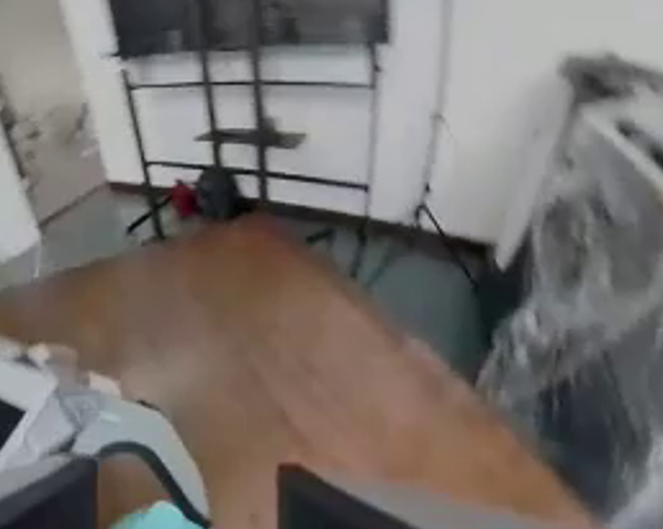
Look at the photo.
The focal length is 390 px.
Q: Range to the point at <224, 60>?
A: That's 1.506 meters.
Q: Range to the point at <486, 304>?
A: That's 1.624 meters.
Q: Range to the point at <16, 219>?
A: That's 1.634 meters.
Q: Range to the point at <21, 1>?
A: That's 2.753 meters.
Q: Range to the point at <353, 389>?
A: That's 0.479 meters.
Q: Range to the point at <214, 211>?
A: That's 1.955 meters.
